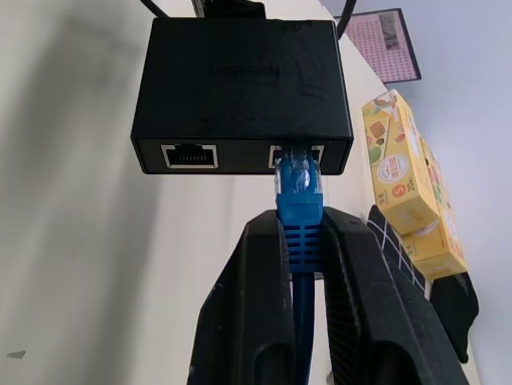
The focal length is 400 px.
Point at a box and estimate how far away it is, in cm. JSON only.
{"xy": [403, 195], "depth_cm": 46.3}
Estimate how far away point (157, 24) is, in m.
0.132
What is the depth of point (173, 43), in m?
0.128
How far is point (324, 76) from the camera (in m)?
0.122
